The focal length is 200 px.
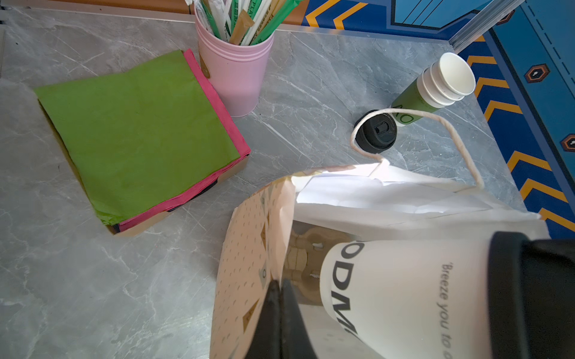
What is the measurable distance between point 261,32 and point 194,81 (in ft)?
0.441

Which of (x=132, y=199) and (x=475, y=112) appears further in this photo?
(x=475, y=112)

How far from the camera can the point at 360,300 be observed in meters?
0.129

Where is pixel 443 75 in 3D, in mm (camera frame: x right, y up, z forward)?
(301, 173, 372)

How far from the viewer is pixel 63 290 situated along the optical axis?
26.8cm

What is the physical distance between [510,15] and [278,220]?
3.142 ft

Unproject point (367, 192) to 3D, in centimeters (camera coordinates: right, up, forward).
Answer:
(6.8, -1.2, 15.6)

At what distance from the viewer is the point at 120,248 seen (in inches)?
11.64

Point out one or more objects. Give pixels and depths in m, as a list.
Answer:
- loose black lid (376, 132): 0.435 m
- takeout coffee (404, 289): 0.107 m

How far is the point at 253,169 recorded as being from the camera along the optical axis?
1.247 ft

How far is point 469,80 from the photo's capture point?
1.282ft

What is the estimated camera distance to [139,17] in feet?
1.322

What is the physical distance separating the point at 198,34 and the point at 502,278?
34.6cm

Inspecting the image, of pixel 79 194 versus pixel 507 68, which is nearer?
pixel 79 194

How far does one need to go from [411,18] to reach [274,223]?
2.568 ft

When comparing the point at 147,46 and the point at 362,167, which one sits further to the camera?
the point at 147,46

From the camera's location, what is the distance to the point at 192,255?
318 millimetres

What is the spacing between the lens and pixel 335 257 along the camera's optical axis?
162 mm
